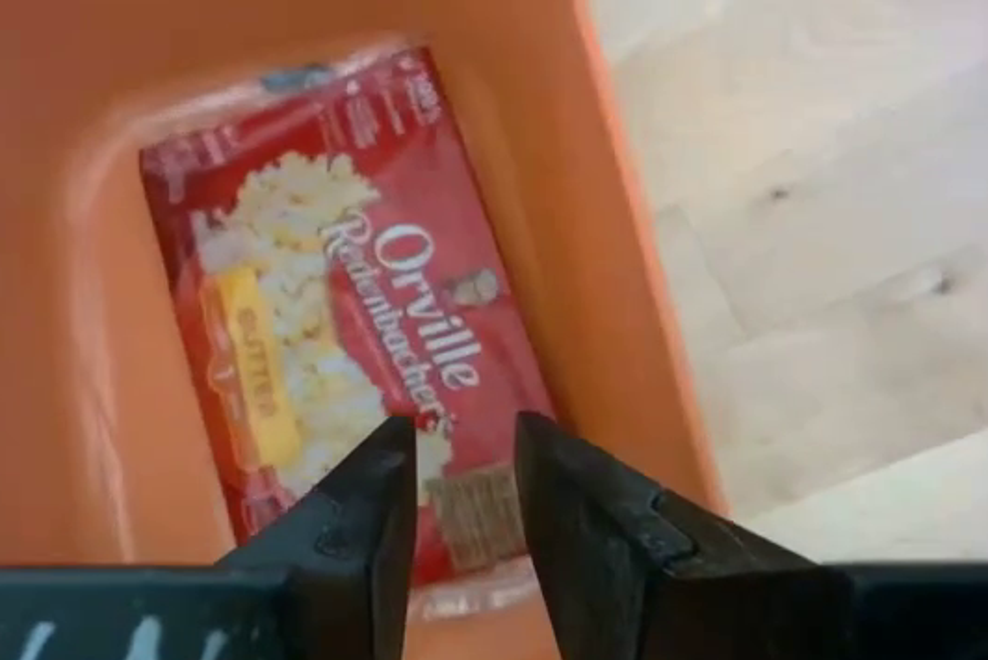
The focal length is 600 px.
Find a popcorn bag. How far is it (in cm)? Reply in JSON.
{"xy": [351, 324], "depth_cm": 15.9}
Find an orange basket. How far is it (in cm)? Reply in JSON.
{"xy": [12, 452], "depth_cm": 16.0}
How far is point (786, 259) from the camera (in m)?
0.176
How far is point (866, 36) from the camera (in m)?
0.176
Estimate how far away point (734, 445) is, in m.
0.175
